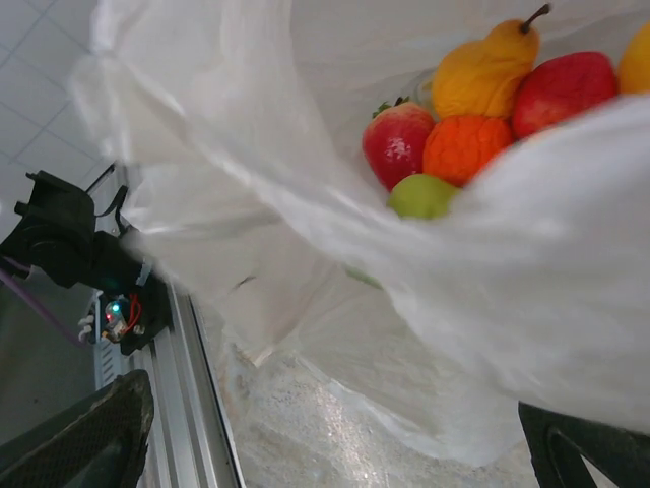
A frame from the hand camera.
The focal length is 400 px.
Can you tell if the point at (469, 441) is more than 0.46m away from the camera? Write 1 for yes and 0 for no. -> 0
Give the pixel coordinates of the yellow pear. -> (486, 63)
